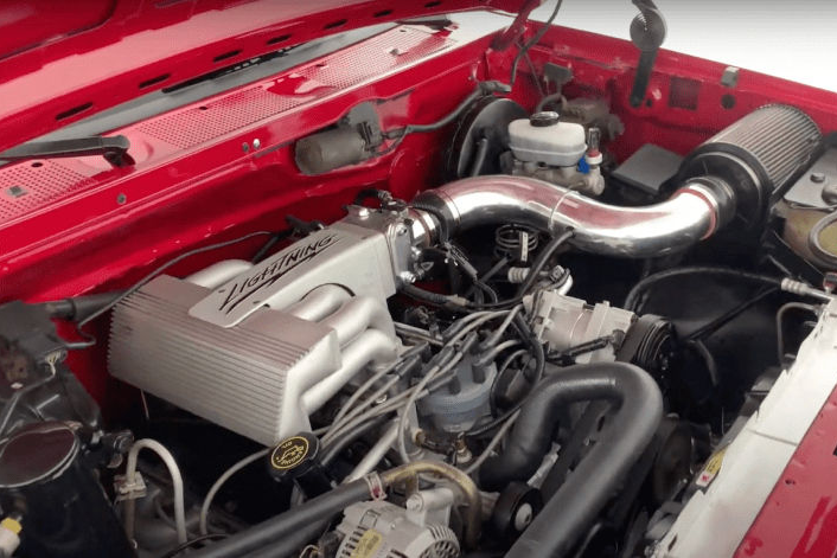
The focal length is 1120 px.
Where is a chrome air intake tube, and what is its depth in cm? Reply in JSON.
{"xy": [659, 225], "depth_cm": 187.8}
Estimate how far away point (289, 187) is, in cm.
183.2
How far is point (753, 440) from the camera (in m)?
1.42
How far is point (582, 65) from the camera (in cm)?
225.3
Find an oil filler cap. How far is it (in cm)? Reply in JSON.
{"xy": [299, 463], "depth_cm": 137.8}
